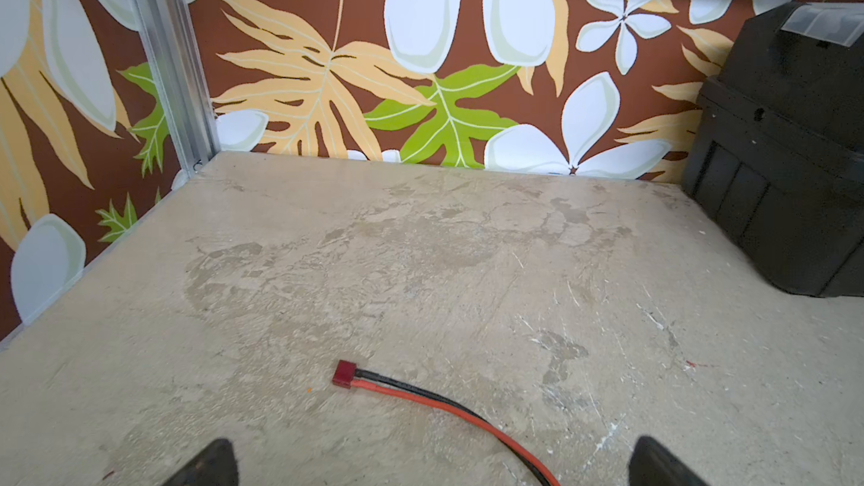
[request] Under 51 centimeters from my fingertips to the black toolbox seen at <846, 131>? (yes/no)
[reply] Yes
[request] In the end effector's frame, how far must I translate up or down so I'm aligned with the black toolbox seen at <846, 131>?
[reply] Up by 2.4 centimeters
